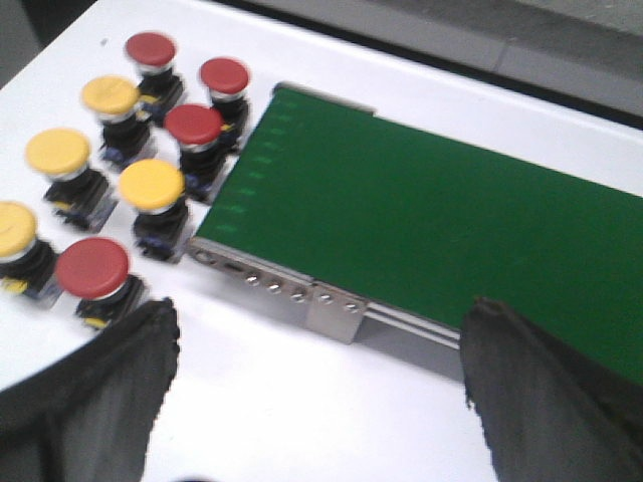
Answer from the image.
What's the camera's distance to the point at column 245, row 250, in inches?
11.3 inches
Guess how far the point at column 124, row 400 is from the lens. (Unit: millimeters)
91 millimeters
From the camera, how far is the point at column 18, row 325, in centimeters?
31.9 centimeters
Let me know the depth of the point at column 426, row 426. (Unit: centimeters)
31.3 centimeters
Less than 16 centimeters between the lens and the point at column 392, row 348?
no
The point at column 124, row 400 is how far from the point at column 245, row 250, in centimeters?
19.8 centimeters
